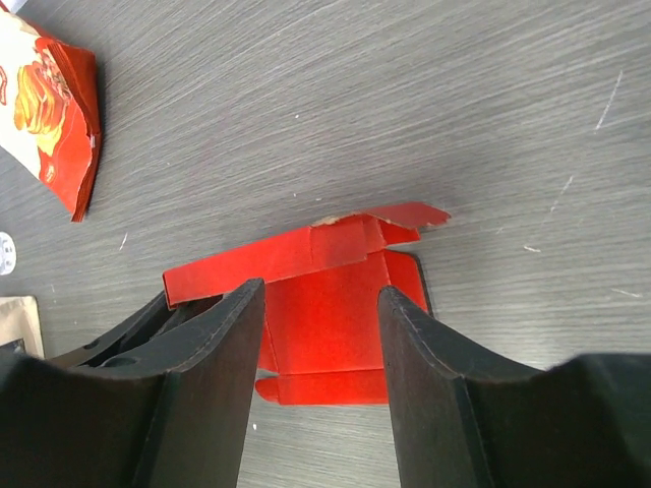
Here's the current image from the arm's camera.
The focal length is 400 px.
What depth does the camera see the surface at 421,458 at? 8.2 centimetres
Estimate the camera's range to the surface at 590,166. 19.9 centimetres
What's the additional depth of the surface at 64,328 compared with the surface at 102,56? 9.4 centimetres
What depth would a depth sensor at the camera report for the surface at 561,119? 20.4 centimetres
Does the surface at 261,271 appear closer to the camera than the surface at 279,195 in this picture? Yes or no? yes
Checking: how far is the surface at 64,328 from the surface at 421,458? 56.9 centimetres
